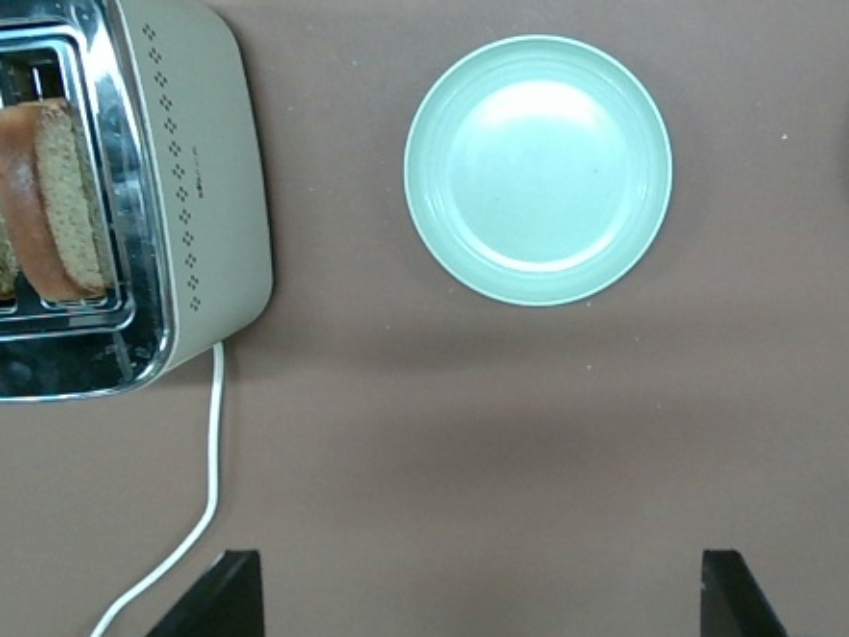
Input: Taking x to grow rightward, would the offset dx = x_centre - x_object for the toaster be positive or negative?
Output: positive
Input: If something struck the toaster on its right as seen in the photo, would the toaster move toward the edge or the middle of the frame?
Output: the edge
